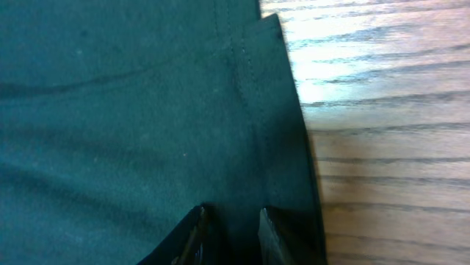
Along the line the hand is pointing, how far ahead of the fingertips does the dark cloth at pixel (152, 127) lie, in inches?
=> 1.2
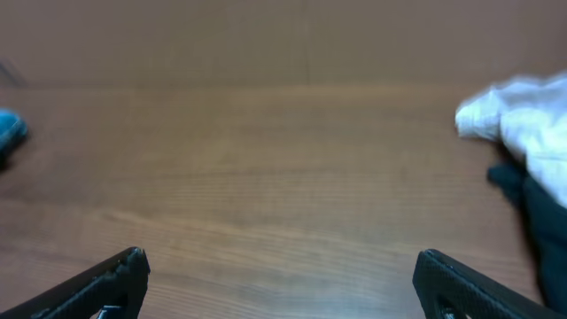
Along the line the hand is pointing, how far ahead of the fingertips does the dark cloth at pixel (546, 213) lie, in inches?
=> 6.1
